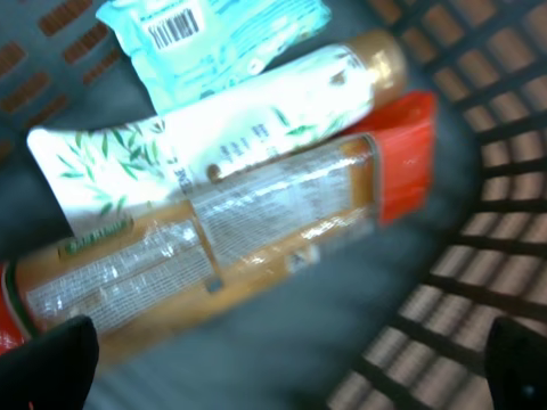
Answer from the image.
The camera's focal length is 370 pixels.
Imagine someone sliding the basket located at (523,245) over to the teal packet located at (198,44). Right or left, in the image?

left

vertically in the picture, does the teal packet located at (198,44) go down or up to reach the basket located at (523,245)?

down

